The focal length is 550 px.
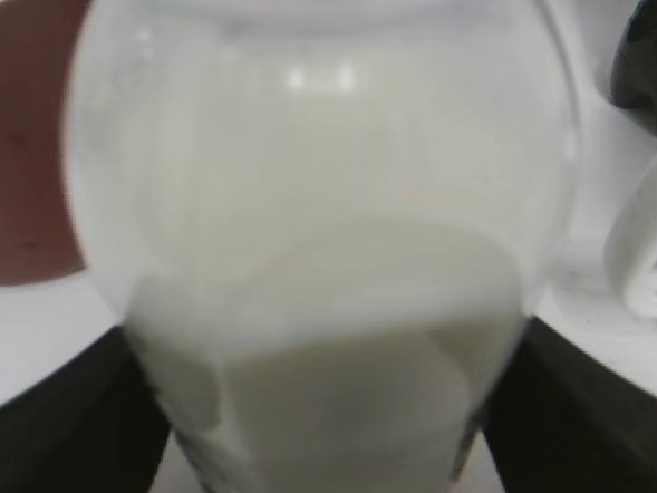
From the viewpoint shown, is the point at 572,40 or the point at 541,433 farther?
the point at 572,40

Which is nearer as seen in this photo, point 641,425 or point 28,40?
point 641,425

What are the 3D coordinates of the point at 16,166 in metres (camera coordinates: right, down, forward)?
(-0.075, -0.019, 0.133)

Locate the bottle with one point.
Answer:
(330, 253)

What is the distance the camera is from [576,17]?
26.8 centimetres

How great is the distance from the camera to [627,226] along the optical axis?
0.384 feet

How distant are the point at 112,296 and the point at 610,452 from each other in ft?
0.47

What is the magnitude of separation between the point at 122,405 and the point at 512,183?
6.08 inches

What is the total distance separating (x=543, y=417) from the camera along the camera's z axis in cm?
8.8

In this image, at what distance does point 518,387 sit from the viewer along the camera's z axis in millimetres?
97

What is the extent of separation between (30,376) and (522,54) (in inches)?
8.86

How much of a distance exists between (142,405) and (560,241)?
13.3 cm

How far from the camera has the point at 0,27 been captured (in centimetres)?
11.7

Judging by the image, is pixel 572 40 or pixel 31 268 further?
pixel 572 40

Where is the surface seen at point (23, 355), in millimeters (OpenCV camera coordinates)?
(-81, 29, 148)

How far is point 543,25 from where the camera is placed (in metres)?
0.26

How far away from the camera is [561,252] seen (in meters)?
0.17

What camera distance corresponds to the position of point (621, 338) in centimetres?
14.9
